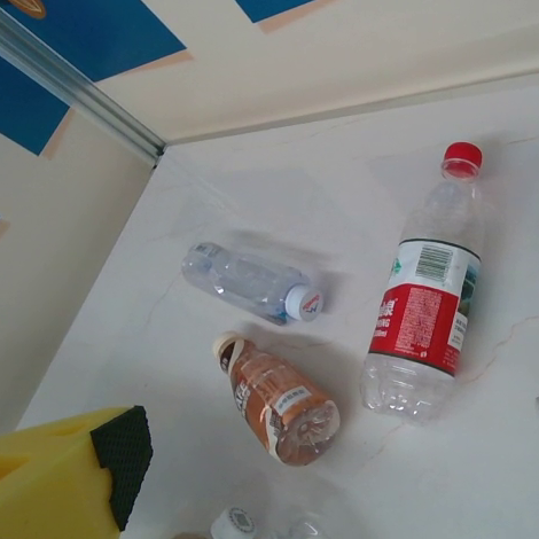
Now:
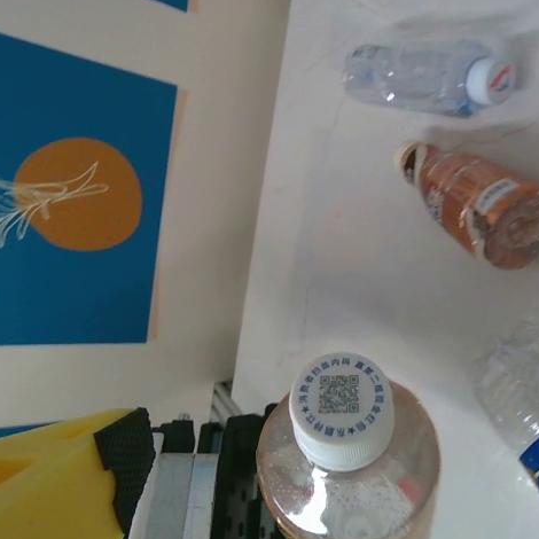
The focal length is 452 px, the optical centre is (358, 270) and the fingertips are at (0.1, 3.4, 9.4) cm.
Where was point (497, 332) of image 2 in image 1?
[275, 526]
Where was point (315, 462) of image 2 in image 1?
out of view
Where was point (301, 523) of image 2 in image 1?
out of view
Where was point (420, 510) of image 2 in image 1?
out of view
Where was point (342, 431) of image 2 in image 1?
out of view
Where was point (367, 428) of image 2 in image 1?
out of view
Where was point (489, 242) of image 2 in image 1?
[281, 440]
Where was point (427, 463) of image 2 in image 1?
out of view
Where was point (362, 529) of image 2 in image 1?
out of view
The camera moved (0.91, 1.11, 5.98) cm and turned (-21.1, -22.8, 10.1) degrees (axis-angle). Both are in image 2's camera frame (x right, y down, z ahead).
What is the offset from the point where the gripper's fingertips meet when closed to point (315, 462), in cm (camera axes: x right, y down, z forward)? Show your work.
Match in image 1: out of view, so can't triangulate
Depth by eye ≈ 12.8 cm
Right of the camera = (x − centre x) × depth / focal length = (315 − 358) × 12.8 / 452 = -1.2 cm
Down from the camera = (y − centre y) × depth / focal length = (462 − 270) × 12.8 / 452 = 5.4 cm
Offset = (right, down, depth) − fingertips = (-1.2, 5.4, 12.8) − (0.1, 3.4, 9.4) = (-1.3, 2.0, 3.4) cm
Would closing now pinch that exact spot? no
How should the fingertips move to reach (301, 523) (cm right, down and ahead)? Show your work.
Match in image 1: out of view, so can't triangulate
Depth by eye ≈ 13.5 cm
Right of the camera = (x − centre x) × depth / focal length = (301 − 358) × 13.5 / 452 = -1.7 cm
Down from the camera = (y − centre y) × depth / focal length = (523 − 270) × 13.5 / 452 = 7.6 cm
Offset = (right, down, depth) − fingertips = (-1.7, 7.6, 13.5) − (0.1, 3.4, 9.4) = (-1.8, 4.2, 4.1) cm
Would closing now pinch that exact spot? no
